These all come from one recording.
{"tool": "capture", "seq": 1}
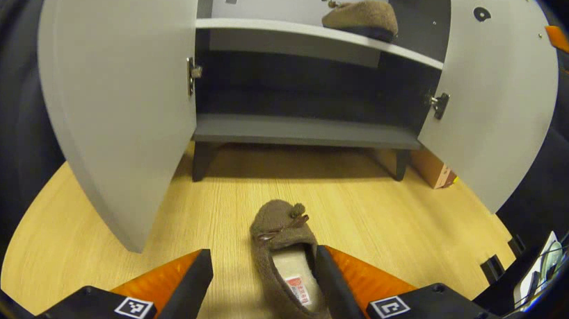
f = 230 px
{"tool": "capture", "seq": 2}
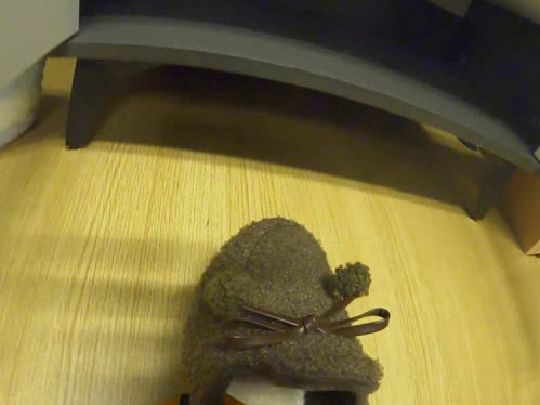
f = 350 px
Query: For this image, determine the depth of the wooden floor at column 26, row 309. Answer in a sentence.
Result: By my estimate, the wooden floor at column 26, row 309 is 169 mm from the camera.
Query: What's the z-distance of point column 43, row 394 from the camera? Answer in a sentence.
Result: Point column 43, row 394 lies at roughly 138 mm from the camera.
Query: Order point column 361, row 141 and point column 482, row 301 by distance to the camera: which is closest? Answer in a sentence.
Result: Comparing point column 361, row 141 and point column 482, row 301, the smaller distance from the camera belongs to point column 482, row 301.
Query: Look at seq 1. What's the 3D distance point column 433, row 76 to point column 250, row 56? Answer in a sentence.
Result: The straight-line distance between point column 433, row 76 and point column 250, row 56 is 469 mm.
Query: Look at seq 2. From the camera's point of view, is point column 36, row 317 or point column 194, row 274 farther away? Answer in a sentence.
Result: Of point column 194, row 274 and point column 36, row 317, the one with the larger depth is point column 194, row 274.
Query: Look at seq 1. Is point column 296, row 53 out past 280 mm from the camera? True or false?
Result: true
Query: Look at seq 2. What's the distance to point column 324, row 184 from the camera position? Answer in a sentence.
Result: The camera sees point column 324, row 184 at a depth of 342 mm.
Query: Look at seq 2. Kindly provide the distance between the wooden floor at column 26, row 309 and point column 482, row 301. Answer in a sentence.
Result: Taking depth into account, the wooden floor at column 26, row 309 and point column 482, row 301 are 428 mm apart.
